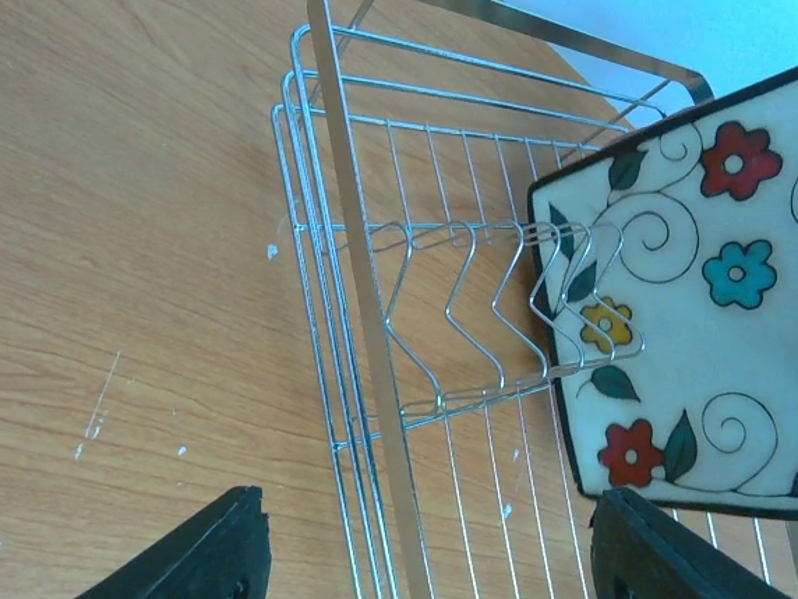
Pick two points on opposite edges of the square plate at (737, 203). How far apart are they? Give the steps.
Physical span ≈ 21.7 cm
Edges: (701, 106), (701, 507)
Apparent span = 507 − 106 = 401 px
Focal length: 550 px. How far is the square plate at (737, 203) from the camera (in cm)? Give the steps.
Distance = focal length × physical span ÷ apparent span = 550 × 21.7 ÷ 401 = 29.8 cm
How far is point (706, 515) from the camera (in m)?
0.499
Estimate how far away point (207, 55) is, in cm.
28.1
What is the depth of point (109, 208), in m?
0.243
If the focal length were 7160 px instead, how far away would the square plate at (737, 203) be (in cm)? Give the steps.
Distance = focal length × physical span ÷ apparent span = 7160 × 21.7 ÷ 401 = 387.5 cm
